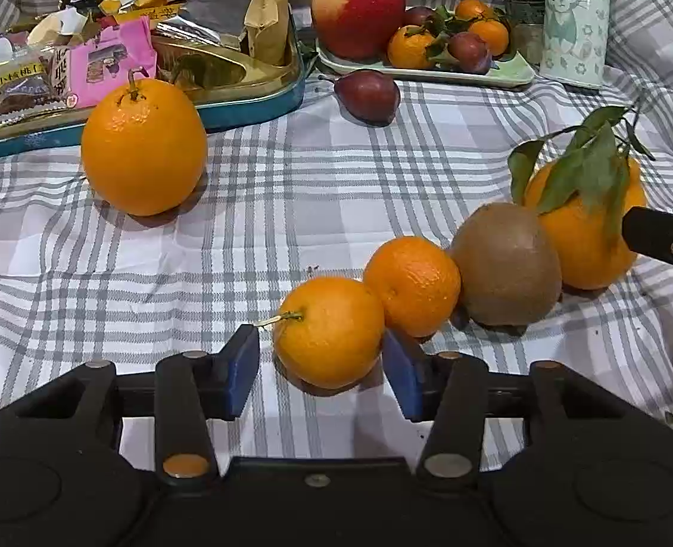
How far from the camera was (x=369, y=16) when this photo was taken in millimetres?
288

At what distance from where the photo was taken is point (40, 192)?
0.23 metres

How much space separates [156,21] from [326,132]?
150mm

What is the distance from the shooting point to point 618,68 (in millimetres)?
347

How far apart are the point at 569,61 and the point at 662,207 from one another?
15.5cm

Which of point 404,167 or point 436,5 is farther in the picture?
point 436,5

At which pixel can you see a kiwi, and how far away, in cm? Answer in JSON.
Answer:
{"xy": [505, 266], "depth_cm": 17.3}

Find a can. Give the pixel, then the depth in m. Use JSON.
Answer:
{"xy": [523, 3], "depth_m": 0.344}

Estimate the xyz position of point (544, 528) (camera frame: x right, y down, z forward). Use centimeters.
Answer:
(2.8, 3.5, 4.8)

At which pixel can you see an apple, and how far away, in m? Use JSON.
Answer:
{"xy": [357, 16], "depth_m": 0.287}

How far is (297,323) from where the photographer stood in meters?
0.16

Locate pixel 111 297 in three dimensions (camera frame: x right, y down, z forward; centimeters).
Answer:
(-10.9, 1.3, 19.7)

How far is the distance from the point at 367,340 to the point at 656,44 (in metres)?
0.40

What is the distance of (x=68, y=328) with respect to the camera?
0.607 feet

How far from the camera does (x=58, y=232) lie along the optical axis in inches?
8.42

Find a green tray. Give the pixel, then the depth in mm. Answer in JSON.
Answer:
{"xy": [435, 72], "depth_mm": 304}

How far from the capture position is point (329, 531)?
52 millimetres

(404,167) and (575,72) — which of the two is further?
(575,72)

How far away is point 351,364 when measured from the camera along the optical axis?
15.7 centimetres

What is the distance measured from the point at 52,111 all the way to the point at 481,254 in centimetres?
27.3

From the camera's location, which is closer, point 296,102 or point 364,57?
point 296,102

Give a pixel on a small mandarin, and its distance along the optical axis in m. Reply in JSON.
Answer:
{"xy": [328, 331], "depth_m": 0.154}

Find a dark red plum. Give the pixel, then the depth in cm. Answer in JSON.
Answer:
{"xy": [368, 96], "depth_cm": 26.8}
